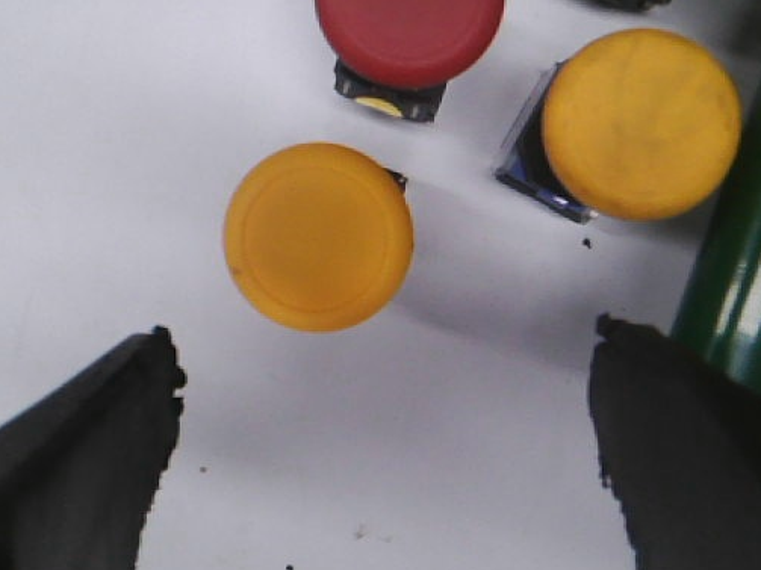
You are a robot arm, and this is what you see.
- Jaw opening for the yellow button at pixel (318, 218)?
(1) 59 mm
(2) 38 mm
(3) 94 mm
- 2
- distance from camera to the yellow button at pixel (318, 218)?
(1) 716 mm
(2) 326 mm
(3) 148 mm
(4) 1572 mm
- 3
